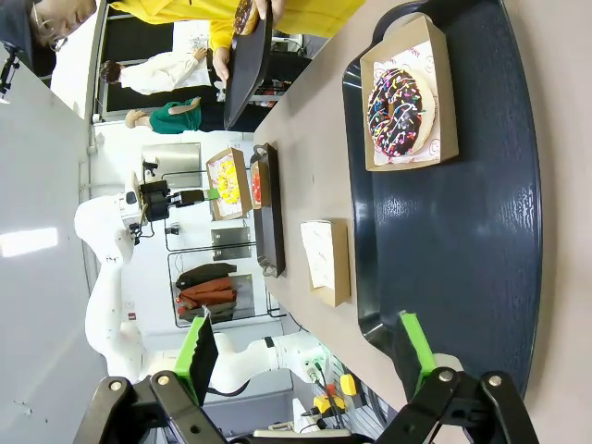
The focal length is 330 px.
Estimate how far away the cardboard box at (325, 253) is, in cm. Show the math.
Physical size ≈ 15.5 cm
Edges: (323, 220), (329, 306)
Size in the image = √((329 - 323)² + (306 - 220)²) = 86 px
Distance from the camera = focal length · physical size / size in the image = 330 · 15.5 / 86 = 59.5 cm
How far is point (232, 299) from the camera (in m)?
4.101
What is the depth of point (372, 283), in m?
0.455
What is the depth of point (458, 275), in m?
0.306
